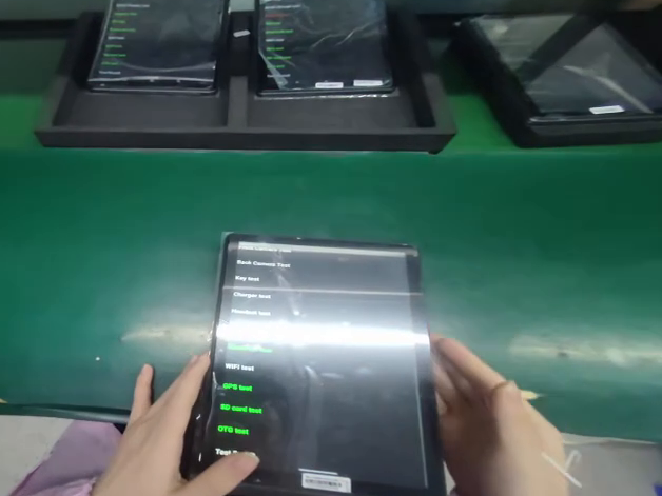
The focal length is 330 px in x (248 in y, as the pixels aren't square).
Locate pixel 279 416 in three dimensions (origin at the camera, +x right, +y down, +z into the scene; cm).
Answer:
(-3.2, 15.4, 22.1)

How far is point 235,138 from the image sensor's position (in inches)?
14.13

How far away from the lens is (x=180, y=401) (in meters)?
0.181

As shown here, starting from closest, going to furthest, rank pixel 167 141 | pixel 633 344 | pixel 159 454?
pixel 159 454, pixel 167 141, pixel 633 344

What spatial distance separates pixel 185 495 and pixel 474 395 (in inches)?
8.31

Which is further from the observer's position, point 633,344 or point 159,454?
point 633,344

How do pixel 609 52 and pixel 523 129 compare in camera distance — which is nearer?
pixel 523 129

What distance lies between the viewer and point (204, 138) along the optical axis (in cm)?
34.6

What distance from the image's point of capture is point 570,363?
353mm

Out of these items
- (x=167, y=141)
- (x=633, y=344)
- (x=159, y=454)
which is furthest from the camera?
(x=633, y=344)

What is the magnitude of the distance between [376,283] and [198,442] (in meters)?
0.207

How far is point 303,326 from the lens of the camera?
0.856 ft

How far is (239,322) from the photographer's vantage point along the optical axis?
0.806 ft

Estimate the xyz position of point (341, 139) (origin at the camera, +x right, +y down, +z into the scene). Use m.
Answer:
(0.003, -0.148, 0.397)

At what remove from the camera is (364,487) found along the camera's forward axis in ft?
0.720

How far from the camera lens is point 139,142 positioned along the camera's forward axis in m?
0.322

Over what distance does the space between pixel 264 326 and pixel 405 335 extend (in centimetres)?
10.4

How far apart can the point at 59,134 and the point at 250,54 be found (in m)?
0.271

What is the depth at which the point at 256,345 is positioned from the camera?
0.241 m

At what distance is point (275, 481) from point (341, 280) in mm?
192

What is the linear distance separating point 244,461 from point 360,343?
134 mm

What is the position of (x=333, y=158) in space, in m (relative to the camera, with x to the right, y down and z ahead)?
(-0.003, -0.120, 0.384)

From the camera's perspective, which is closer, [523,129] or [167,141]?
[167,141]
